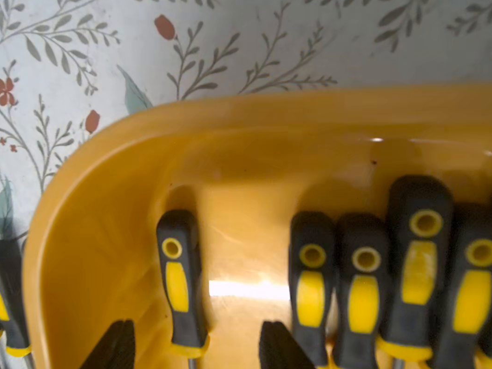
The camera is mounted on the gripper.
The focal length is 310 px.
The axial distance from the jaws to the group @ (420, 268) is 0.5 inches.
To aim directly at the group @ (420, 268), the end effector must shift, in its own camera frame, up.
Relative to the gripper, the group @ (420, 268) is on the right.
